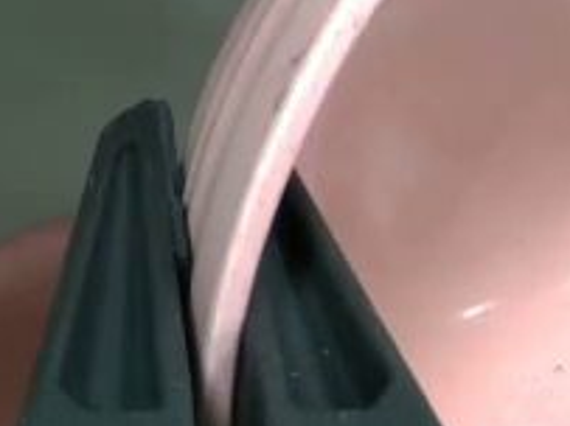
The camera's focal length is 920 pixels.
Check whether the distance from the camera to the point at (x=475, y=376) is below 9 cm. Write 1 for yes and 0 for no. 0
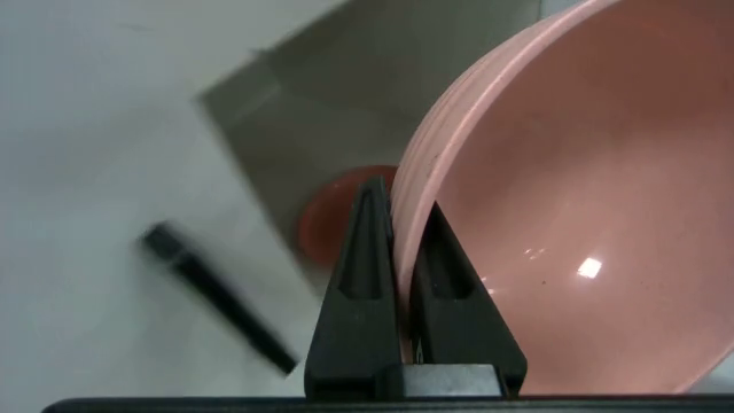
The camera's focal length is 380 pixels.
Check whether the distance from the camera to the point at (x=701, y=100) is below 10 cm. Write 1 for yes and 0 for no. 0
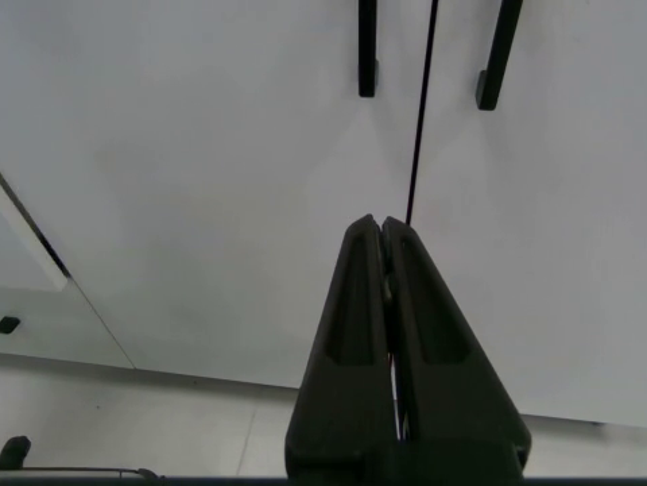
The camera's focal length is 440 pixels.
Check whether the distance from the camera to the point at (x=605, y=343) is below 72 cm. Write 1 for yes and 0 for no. 1
